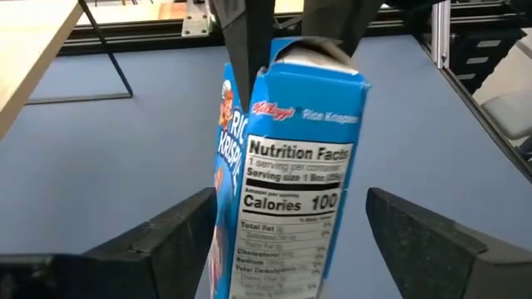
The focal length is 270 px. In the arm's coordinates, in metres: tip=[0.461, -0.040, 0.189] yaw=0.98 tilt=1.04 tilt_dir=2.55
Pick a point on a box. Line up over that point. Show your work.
Box: at (286, 195)
Where the gripper would land: (293, 198)
Error right in the picture ~ -0.005 m
Error up in the picture ~ -0.013 m
Picture right, in the arm's axes = (cos(yaw), sin(yaw)) = (cos(0.98), sin(0.98)) = (0.557, 0.830)
Picture up, in the arm's axes = (-sin(yaw), cos(yaw)) = (-0.830, 0.557)
Move = error right * picture right + error up * picture up = -0.005 * (0.557, 0.830) + (-0.013) * (-0.830, 0.557) = (0.008, -0.011) m
Target = tip + move = (0.461, -0.040) + (0.008, -0.011) = (0.469, -0.051) m
Distance to move = sqrt(0.008**2 + (-0.011)**2) = 0.014 m
Lined up to begin with (within 0.02 m)? 0.014 < 0.02, so yes
